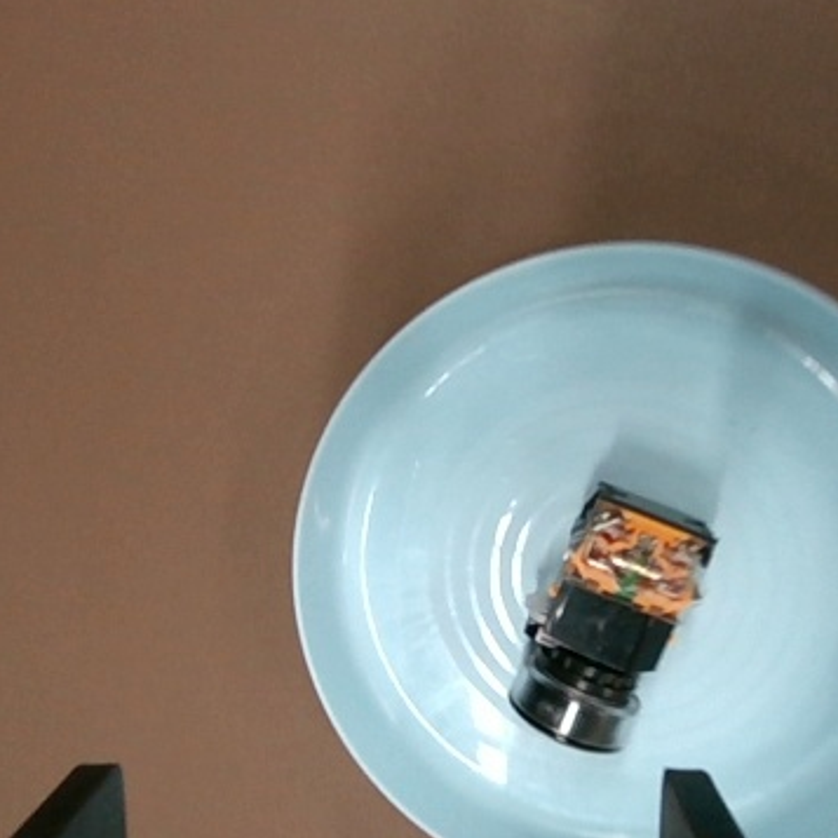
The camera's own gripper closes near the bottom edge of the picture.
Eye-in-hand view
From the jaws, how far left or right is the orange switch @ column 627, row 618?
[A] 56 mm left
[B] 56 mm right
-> B
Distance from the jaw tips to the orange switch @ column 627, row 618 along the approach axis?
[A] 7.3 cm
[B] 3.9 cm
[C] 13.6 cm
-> A
